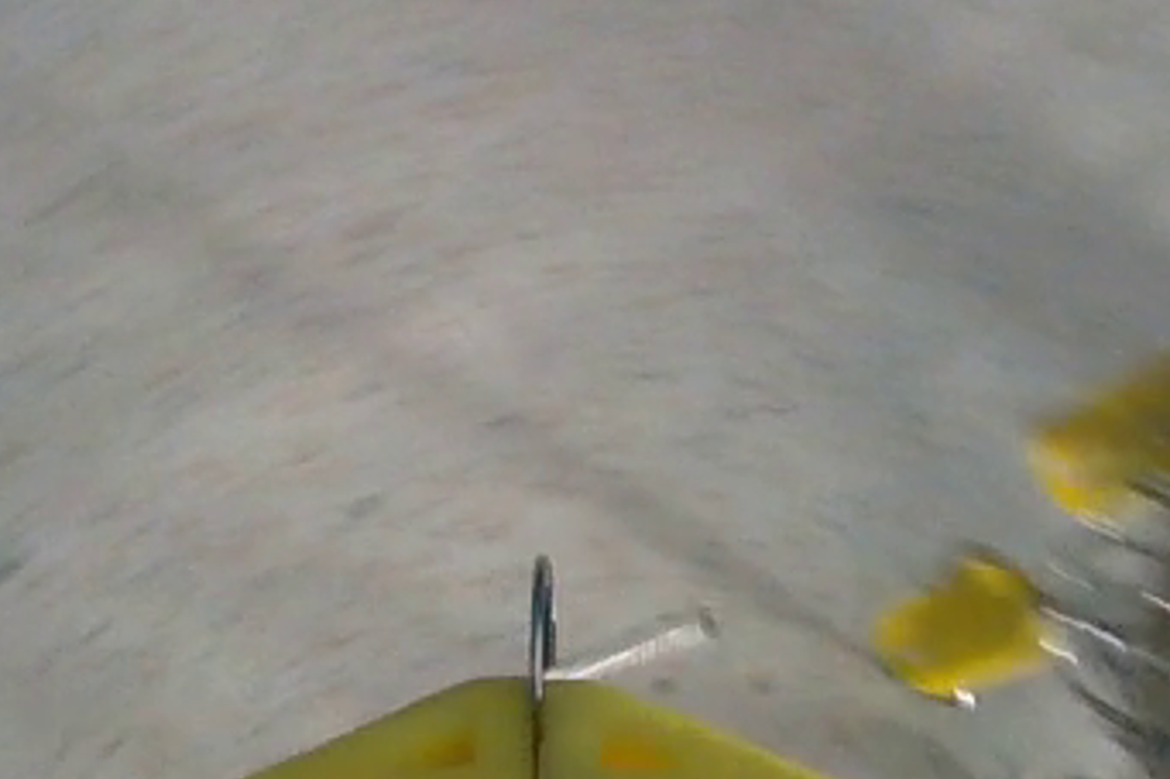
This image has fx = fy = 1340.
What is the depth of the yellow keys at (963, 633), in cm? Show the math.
Real size ~ 2.3 cm
Edges: (931, 589), (1000, 682)
Apparent size = sqrt((1000 - 931)**2 + (682 - 589)**2) = 116 px
Distance from the camera = focal length * real size / apparent size = 1340 * 2.3 / 116 = 26.6 cm
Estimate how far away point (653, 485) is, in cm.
30.8
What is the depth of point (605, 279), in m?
0.33
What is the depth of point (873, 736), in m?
0.30
